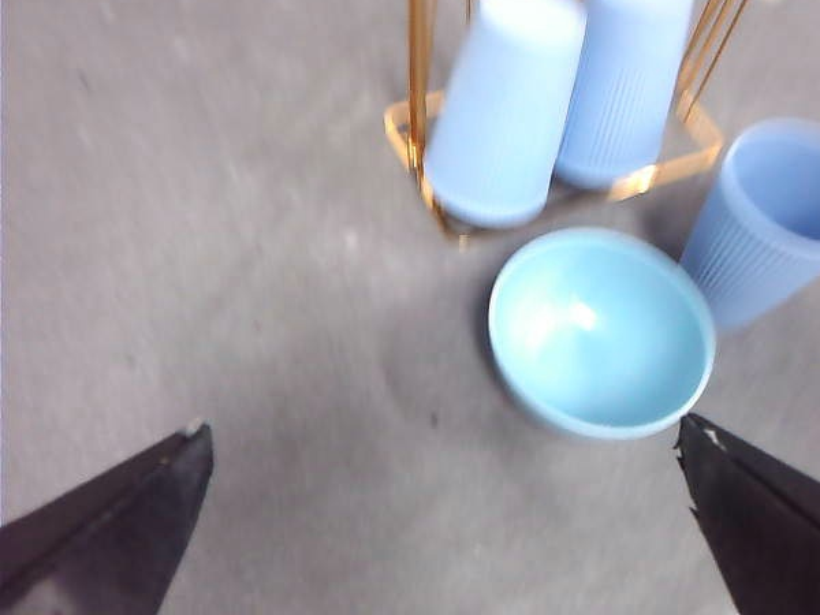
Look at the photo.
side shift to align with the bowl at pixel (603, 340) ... Right by 9.5 cm
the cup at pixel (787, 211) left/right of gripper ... Right
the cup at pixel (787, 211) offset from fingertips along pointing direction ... 26.3 cm
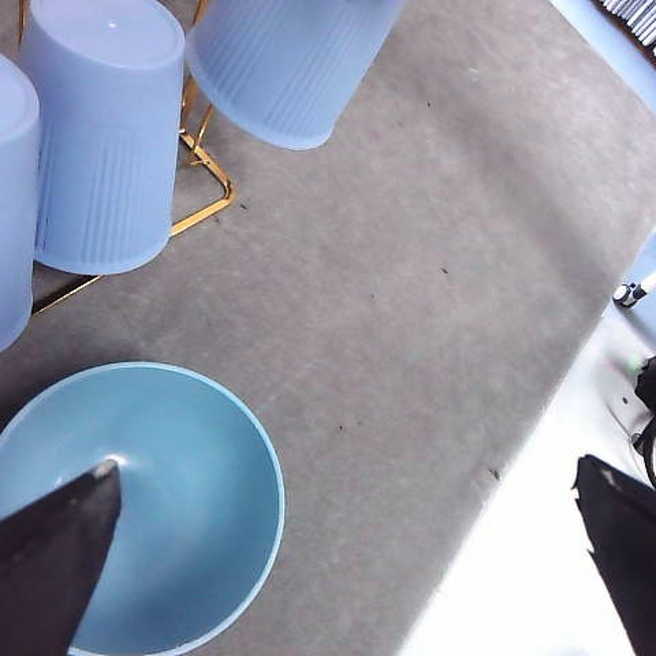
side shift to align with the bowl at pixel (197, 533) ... Left by 7.4 cm
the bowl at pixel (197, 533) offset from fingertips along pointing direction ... 14.1 cm
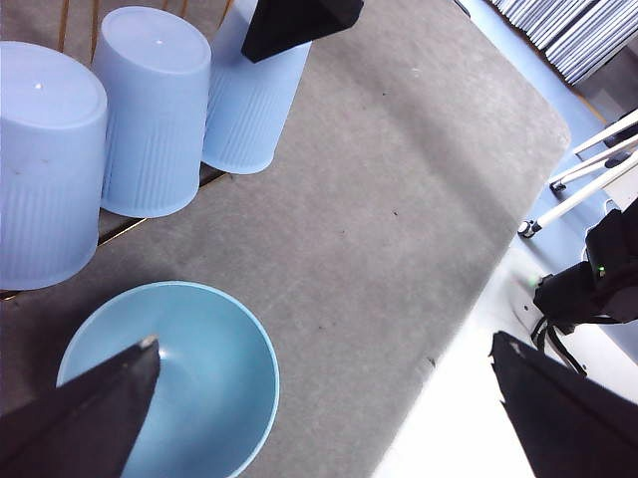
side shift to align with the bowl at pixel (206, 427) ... Left by 7.7 cm
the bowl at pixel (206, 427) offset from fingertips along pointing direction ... 12.5 cm
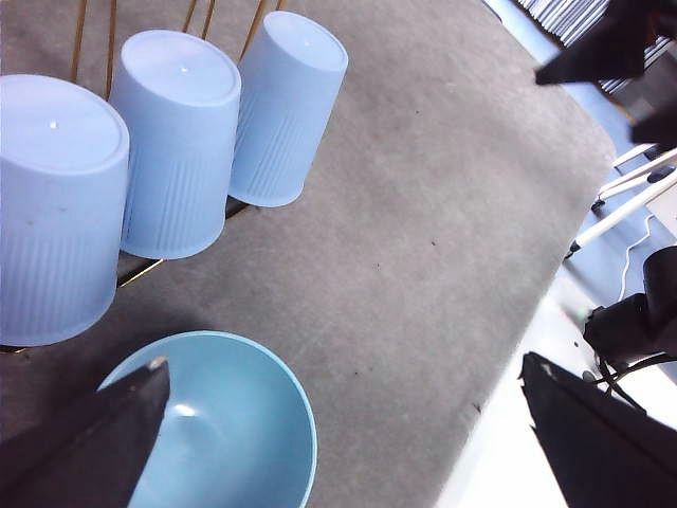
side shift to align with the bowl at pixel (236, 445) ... Left by 6.8 cm
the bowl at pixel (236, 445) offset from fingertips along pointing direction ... 13.1 cm
